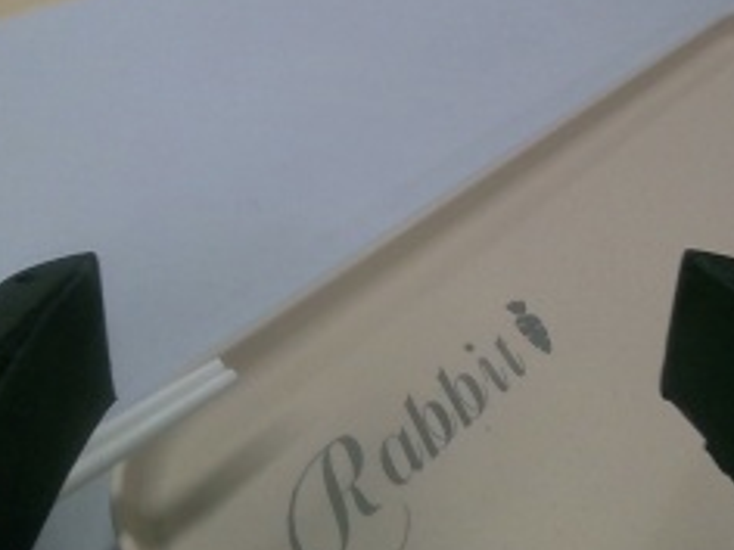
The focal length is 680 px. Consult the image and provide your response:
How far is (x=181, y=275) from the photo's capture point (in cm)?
21.3

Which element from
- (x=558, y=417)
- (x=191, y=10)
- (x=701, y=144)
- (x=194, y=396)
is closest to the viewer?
(x=194, y=396)

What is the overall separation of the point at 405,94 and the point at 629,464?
17.5cm

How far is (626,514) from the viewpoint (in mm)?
172

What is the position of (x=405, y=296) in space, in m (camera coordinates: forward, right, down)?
(0.210, 0.011, 0.006)

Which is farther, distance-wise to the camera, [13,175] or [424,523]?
[13,175]

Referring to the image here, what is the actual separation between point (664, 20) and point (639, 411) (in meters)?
0.25

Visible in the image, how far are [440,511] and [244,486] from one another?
4.8 centimetres

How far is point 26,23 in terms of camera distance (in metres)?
0.30

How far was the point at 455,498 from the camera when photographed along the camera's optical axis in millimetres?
169

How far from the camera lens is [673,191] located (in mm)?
256

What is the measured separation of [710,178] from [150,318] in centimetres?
21.2

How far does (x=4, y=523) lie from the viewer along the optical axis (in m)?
0.07

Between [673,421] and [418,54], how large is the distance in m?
0.20

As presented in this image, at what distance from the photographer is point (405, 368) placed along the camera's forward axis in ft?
0.63

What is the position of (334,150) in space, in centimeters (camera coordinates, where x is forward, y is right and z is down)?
(26.1, -1.3, -4.9)

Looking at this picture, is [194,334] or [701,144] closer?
[194,334]

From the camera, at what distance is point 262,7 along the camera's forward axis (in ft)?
1.09

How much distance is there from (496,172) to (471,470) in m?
0.11

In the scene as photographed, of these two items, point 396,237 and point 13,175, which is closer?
point 396,237

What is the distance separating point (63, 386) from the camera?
80 mm

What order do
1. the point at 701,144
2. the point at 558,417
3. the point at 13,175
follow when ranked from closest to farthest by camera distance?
the point at 558,417 < the point at 13,175 < the point at 701,144

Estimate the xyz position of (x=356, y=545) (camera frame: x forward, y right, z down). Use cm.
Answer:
(15.9, -0.3, 6.2)
